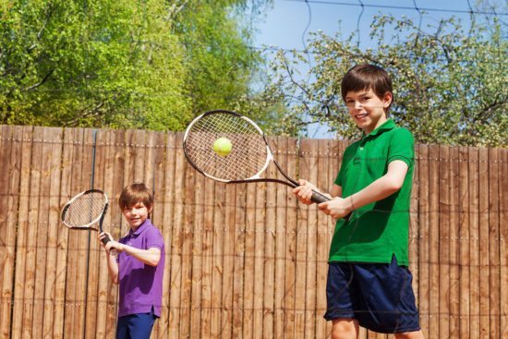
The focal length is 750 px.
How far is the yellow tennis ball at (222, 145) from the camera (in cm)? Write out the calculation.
Endpoints: (212, 146), (232, 146)
Actual size: about 12.0 cm
Size in pixels = 232 - 212 = 20 px
Distance = focal length * actual size / size in pixels = 750 * 12.0 / 20 = 450.0 cm
